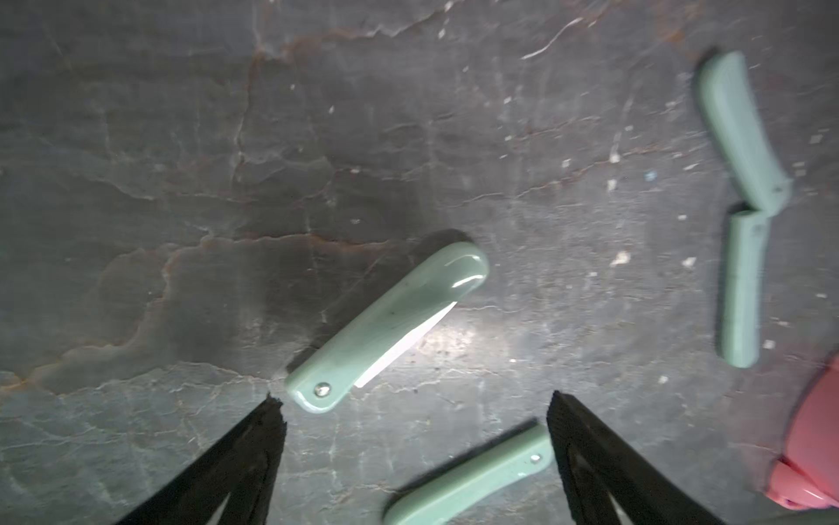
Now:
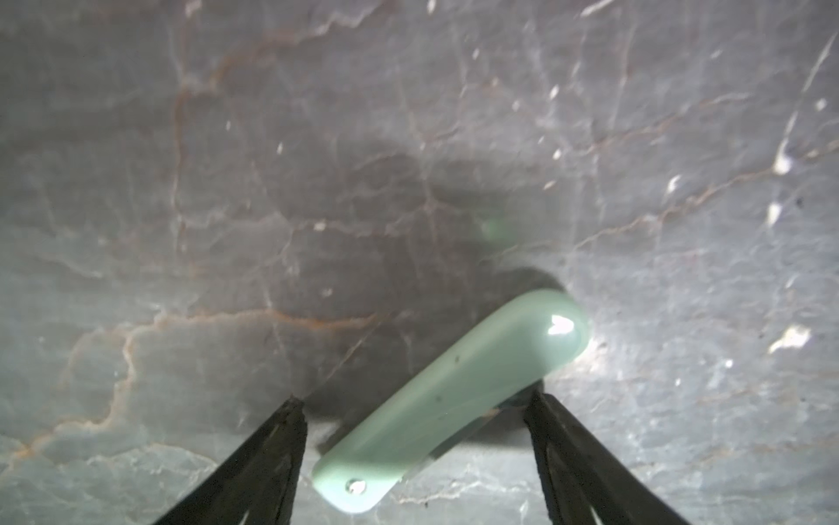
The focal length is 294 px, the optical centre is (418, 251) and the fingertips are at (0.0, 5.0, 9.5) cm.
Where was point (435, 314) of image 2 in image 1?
[431, 240]
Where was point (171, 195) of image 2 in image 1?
[235, 134]
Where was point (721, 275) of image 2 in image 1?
[589, 219]
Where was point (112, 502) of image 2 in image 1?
[119, 430]
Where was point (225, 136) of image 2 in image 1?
[289, 94]
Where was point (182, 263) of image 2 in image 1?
[235, 191]
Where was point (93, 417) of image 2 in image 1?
[114, 339]
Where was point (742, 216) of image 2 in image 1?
[598, 185]
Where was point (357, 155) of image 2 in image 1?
[387, 122]
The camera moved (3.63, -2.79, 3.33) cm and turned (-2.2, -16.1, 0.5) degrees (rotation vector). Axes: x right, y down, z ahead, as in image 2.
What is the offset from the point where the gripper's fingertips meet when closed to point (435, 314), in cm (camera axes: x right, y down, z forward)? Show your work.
Same point in image 1: (431, 240)
Lens distortion: small
Without the rotation = (431, 240) rotated by (2.2, 16.1, -0.5) degrees = (517, 227)
Shift in y = 227 - 314 = -87 px
Pixels from centre = 227 - 251 = -24 px
Depth = (focal length × move down - pixels from centre × move ahead) / shift = (294 × (-2.79) - (-24) × 3.33) / (-87) = (-820.26 - (-79.92)) / (-87) = -740.34 / (-87) = 8.5 cm
Right of the camera = (x - centre x) × depth / focal length = (435 - 418) × 8.5 / 294 = 0.5 cm
Down from the camera = (y - centre y) × depth / focal length = (314 - 251) × 8.5 / 294 = 1.8 cm
Offset = (right, down, depth) - fingertips = (0.5, 1.8, 8.5) - (0.0, 5.0, 9.5) = (0.5, -3.2, -1.0) cm
Is that point where the fingertips would close? no
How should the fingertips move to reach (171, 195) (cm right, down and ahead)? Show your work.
Same point in image 1: (235, 134)
Lens distortion: small
Without the rotation = (235, 134) rotated by (2.2, 16.1, -0.5) degrees = (332, 137)
Shift in x = 332 - 171 = 161 px
Pixels from centre = 332 - 418 = -86 px
Depth = (focal length × move right - pixels from centre × move ahead) / shift = (294 × 3.63 - (-86) × 3.33) / 161 = (1067.22 - (-286.38)) / 161 = 1353.6 / 161 = 8.4 cm
Right of the camera = (x - centre x) × depth / focal length = (171 - 418) × 8.4 / 294 = -7.1 cm
Down from the camera = (y - centre y) × depth / focal length = (195 - 251) × 8.4 / 294 = -1.6 cm
Offset = (right, down, depth) - fingertips = (-7.1, -1.6, 8.4) - (0.0, 5.0, 9.5) = (-7.1, -6.6, -1.1) cm
Is that point where the fingertips would close? no
